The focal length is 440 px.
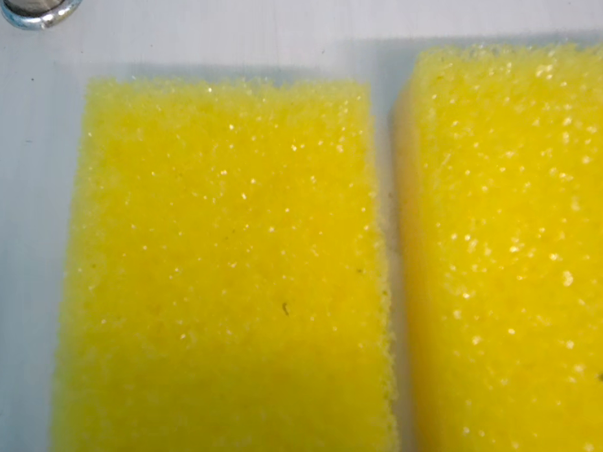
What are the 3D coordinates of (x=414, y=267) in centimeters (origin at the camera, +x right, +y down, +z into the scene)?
(2.4, 0.9, 10.3)

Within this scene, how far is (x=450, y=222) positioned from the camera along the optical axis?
0.323ft

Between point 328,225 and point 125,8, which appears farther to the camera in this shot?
point 125,8

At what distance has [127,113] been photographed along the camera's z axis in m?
0.095

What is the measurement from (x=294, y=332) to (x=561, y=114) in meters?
0.073

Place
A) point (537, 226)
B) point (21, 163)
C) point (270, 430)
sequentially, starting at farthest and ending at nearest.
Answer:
point (21, 163) > point (537, 226) > point (270, 430)

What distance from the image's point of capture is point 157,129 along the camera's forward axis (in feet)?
0.310

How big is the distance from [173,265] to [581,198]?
0.275ft

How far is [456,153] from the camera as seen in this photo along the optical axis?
4.08 inches

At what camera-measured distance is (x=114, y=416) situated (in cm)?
7.7

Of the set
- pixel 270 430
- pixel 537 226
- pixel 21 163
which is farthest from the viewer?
pixel 21 163

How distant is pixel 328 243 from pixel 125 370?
4.6cm

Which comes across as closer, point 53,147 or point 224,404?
point 224,404

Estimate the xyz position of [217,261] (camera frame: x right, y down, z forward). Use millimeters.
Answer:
(-17, 7, 86)

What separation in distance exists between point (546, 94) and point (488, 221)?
0.031 metres

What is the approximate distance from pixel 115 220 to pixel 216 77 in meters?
0.063

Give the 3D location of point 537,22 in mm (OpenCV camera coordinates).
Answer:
(65, -54, 144)

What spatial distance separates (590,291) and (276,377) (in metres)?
0.062

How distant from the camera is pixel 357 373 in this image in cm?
8.3

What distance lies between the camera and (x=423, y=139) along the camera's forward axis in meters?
0.107

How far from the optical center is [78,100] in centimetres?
12.8

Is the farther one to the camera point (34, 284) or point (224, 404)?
point (34, 284)

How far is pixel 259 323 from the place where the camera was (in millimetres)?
84
